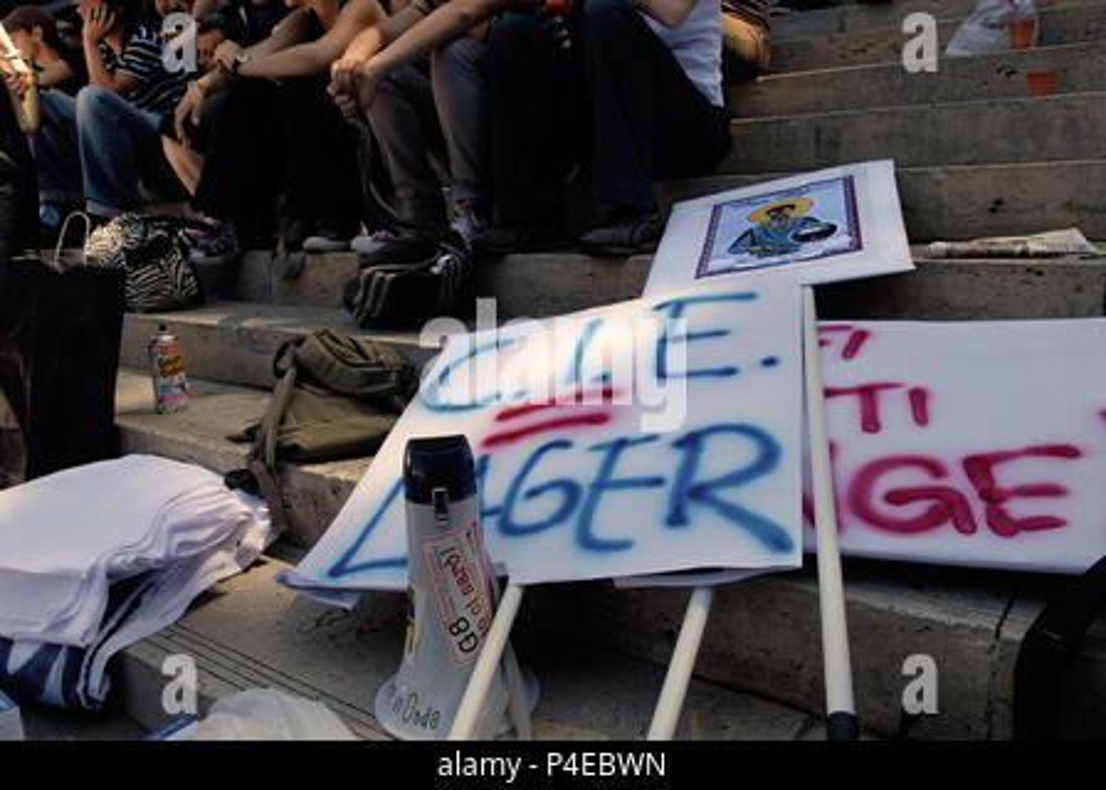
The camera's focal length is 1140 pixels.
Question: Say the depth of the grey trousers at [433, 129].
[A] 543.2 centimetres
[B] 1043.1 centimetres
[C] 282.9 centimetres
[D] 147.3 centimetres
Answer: C

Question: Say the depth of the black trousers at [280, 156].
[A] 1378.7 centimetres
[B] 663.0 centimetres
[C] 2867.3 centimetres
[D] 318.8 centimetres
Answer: D

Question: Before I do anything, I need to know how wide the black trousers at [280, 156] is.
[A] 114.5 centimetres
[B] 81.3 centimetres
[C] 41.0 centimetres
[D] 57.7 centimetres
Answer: C

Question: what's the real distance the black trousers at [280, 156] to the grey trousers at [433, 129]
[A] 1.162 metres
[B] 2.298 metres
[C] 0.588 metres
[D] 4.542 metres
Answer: C

